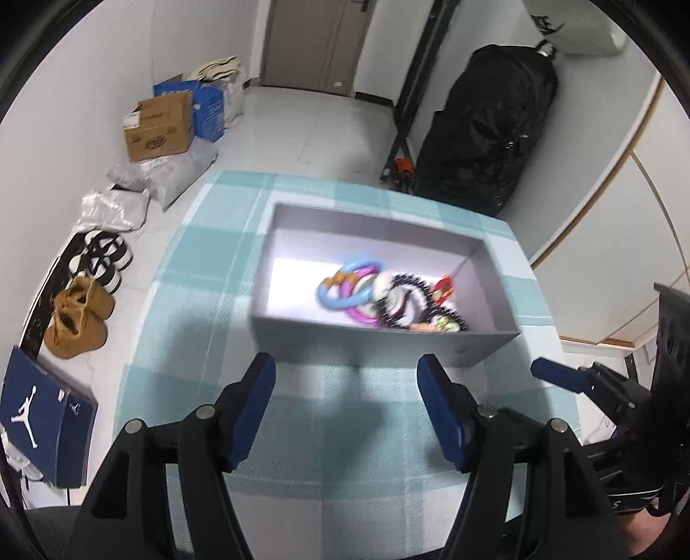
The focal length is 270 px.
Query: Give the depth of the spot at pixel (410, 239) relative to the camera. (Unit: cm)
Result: 21.5 cm
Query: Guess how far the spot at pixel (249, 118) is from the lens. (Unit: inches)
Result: 51.1 in
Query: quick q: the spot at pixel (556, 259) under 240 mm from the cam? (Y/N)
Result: N
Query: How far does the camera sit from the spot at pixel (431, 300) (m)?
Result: 0.214 m
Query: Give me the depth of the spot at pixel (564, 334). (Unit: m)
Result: 0.649 m
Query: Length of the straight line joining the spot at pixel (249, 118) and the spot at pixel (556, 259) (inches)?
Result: 66.2 in
